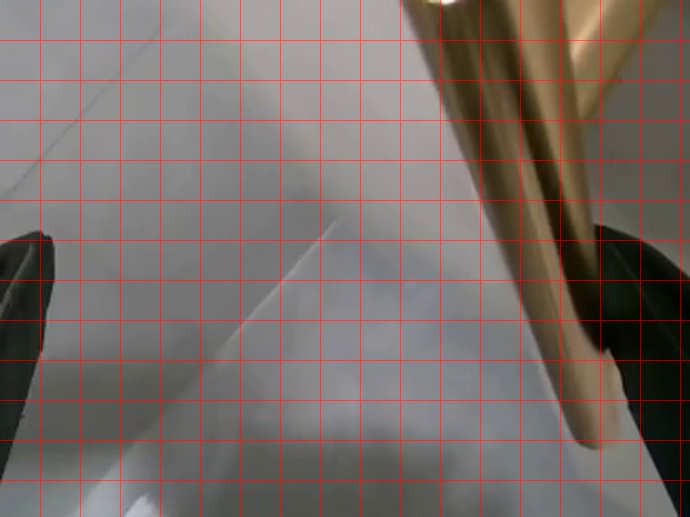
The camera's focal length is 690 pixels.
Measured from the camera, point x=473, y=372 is seventy-seven centimetres away.
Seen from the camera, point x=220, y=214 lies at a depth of seventy-five centimetres.
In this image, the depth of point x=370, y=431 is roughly seventy-nine centimetres.
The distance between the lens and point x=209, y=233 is seventy-six centimetres.
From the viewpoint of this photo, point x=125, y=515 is ninety-two centimetres away.
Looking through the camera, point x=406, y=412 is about seventy-eight centimetres away.
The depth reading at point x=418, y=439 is seventy-seven centimetres.
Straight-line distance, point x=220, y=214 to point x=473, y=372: thirty-three centimetres.
